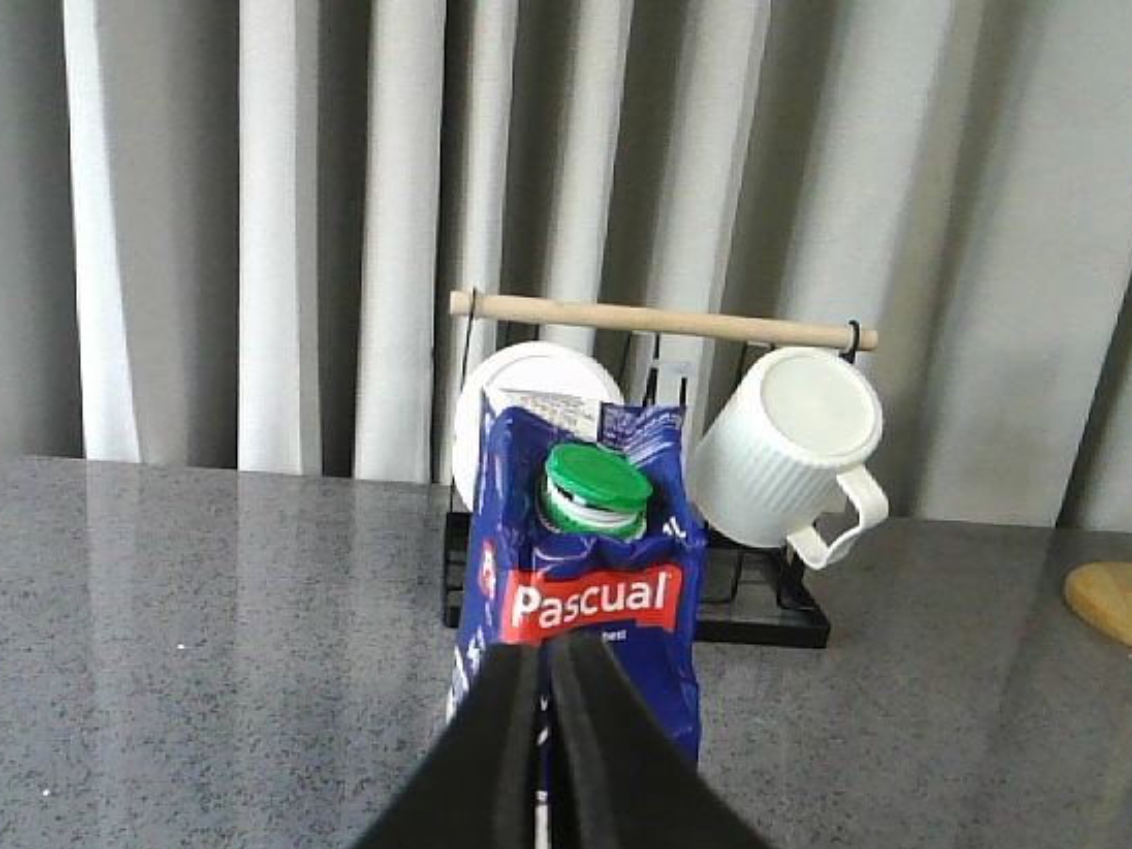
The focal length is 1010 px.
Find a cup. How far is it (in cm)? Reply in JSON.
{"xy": [796, 432], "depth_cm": 51.6}
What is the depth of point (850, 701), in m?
0.543
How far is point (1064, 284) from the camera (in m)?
0.741
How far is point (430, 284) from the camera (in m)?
0.711
